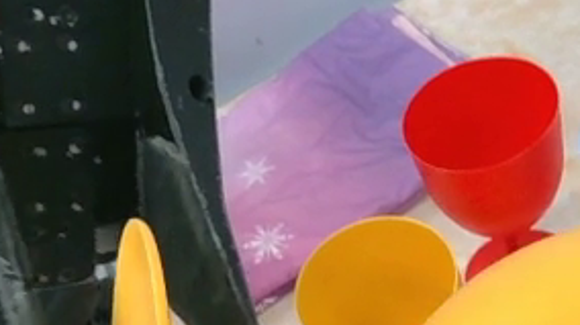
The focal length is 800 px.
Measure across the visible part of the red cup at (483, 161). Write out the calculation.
Real size ≈ 7.3 cm
Edge pixels: (428, 188), (560, 126)
Apparent size = √((560 - 428)² + (188 - 126)²) = 146 px
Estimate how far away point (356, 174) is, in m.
0.644
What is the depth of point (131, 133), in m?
0.242
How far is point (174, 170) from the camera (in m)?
0.214
